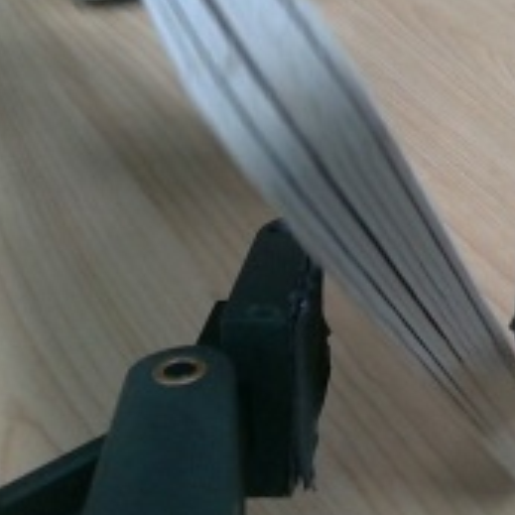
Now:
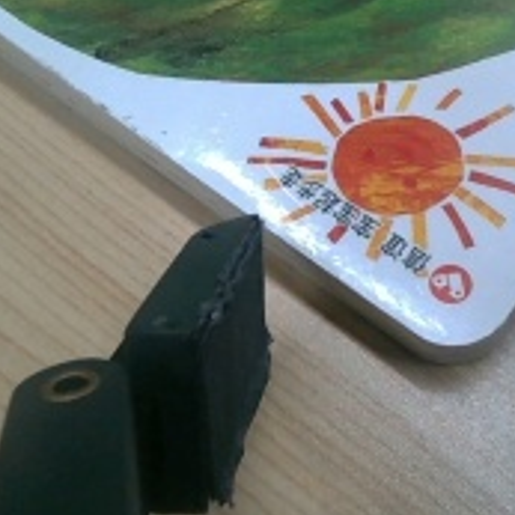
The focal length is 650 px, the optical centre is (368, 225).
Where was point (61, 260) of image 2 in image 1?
hidden
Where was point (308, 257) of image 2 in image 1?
moved
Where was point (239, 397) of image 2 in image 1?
on the gripper
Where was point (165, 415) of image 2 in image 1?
on the gripper
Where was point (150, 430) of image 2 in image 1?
on the gripper
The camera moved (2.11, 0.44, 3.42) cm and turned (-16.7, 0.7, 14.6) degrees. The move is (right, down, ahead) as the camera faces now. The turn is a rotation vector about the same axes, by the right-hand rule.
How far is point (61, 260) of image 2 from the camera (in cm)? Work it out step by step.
Match in image 1: hidden, so can't triangulate
Depth by eye: about 12.4 cm
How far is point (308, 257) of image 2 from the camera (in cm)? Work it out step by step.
Match in image 1: it moved, so can't triangulate
Depth by eye: about 11.2 cm
